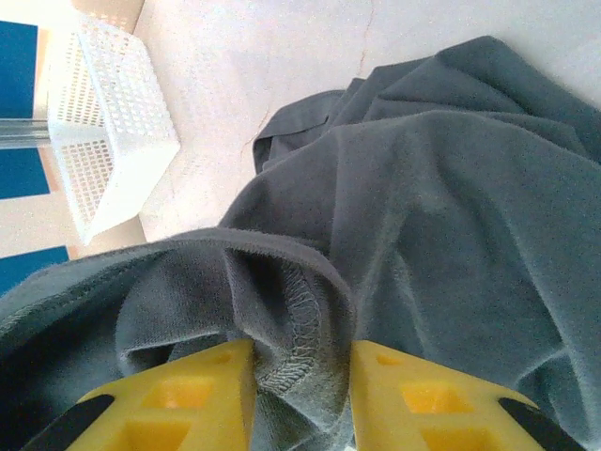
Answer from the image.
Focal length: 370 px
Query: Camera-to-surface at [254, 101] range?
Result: 38.8 cm
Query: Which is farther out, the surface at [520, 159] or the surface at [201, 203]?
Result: The surface at [201, 203]
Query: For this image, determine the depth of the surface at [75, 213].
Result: 68.7 cm
